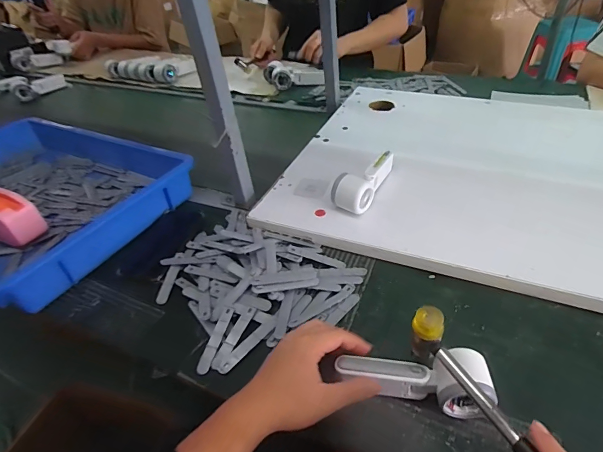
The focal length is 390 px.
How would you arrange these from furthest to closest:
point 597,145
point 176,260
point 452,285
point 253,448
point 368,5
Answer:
point 368,5 > point 597,145 > point 176,260 > point 452,285 > point 253,448

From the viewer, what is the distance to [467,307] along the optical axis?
522 millimetres

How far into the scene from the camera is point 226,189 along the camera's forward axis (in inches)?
32.78

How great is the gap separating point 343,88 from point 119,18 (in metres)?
1.581

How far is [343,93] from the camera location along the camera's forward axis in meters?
1.110

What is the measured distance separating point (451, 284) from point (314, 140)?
458mm

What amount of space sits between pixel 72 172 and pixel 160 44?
138.2 centimetres

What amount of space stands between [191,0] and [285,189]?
1.106 feet

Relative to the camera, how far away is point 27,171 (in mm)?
1035

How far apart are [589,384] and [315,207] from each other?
0.458 metres

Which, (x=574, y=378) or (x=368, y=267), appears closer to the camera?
(x=574, y=378)

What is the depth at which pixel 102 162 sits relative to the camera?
1028mm

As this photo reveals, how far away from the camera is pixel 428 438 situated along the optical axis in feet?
1.324

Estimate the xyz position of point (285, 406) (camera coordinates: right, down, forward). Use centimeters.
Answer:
(-1.6, 18.1, 39.1)

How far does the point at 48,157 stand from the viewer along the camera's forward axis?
106.0 cm

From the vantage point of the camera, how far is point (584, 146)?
2.387 feet

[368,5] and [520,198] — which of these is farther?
[368,5]

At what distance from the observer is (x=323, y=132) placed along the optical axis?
88.9 cm

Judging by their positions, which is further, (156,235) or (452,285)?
(156,235)

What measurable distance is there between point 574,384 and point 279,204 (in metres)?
0.505

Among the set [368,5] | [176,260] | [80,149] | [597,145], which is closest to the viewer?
[176,260]

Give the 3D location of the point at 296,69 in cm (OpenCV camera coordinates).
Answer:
(-1.5, -49.2, 121.8)

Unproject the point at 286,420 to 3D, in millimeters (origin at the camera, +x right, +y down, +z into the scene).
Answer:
(-14, 195, 391)
